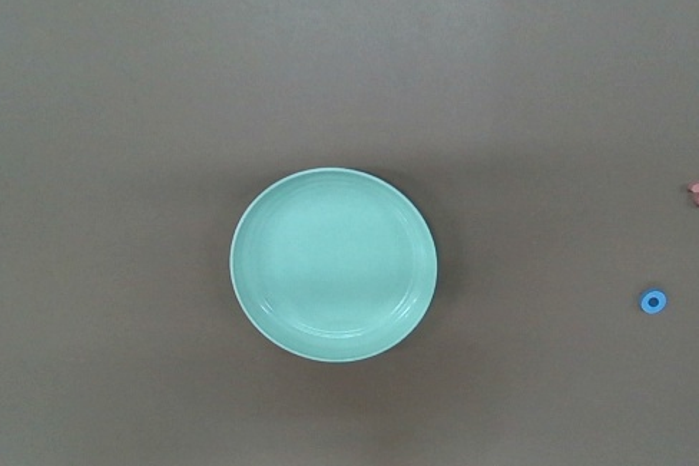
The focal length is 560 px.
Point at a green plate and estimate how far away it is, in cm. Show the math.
Position in the image: (333, 254)
Endpoints: (231, 265), (436, 265)
Apparent size = 436 - 231 = 205 px
Real size ≈ 19.7 cm
Depth = focal length * real size / apparent size = 560 * 19.7 / 205 = 53.8 cm
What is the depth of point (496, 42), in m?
0.481
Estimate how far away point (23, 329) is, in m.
0.588
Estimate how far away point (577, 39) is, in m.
0.479
